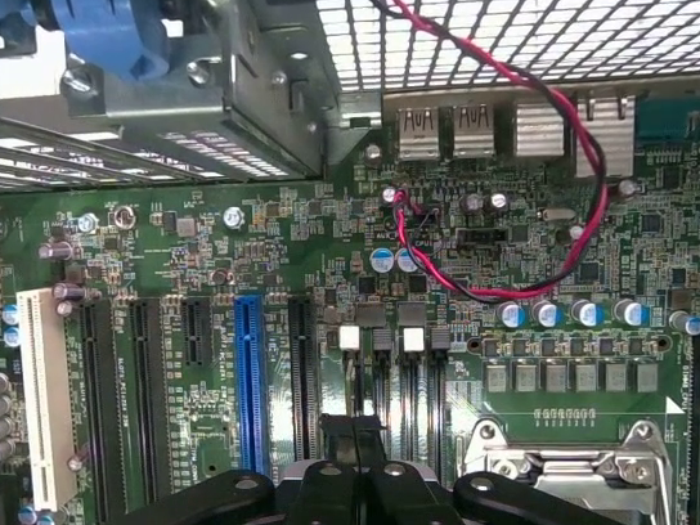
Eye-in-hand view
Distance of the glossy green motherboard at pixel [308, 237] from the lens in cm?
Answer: 19.1
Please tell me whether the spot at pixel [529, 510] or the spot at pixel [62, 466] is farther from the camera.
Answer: spot at pixel [62, 466]
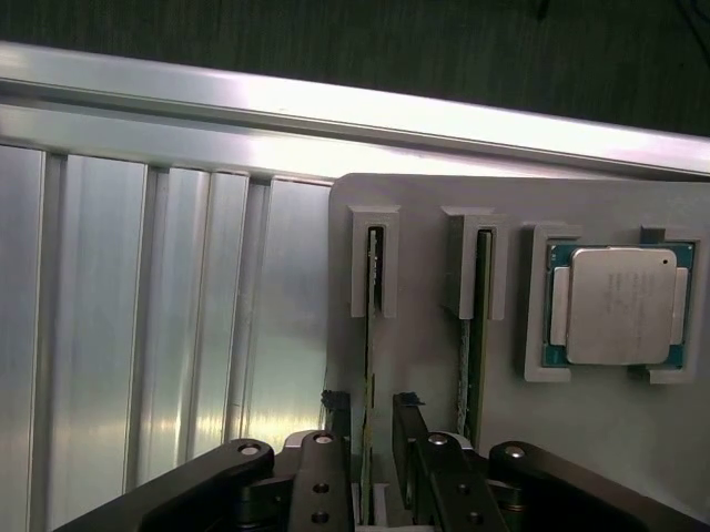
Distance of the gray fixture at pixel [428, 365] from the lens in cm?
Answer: 17.0
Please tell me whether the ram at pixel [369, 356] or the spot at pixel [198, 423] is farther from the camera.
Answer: spot at pixel [198, 423]
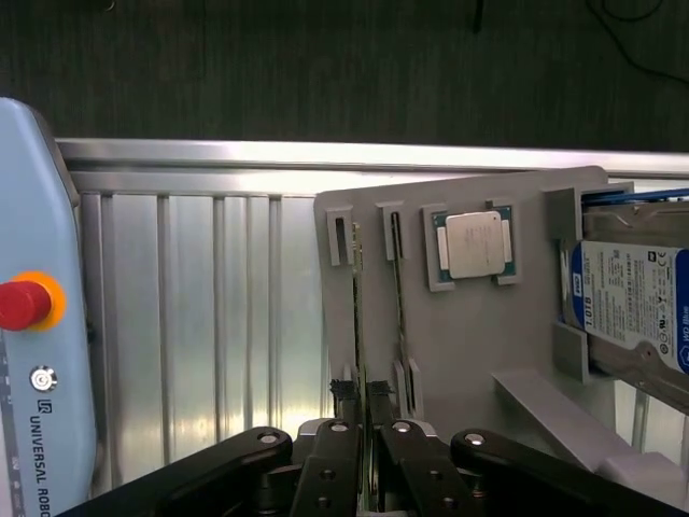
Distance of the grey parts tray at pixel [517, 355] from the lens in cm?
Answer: 30.6
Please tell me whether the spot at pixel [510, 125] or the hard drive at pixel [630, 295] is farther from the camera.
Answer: spot at pixel [510, 125]
